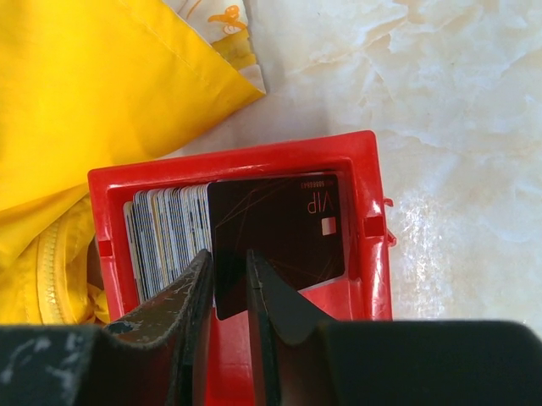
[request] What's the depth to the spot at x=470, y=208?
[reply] 8.0 in
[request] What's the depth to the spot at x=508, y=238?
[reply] 7.9 in
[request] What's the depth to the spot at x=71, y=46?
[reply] 7.2 in
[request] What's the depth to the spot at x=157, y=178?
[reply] 5.9 in
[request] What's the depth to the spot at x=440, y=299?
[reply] 8.2 in
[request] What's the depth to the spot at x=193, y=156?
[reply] 5.8 in
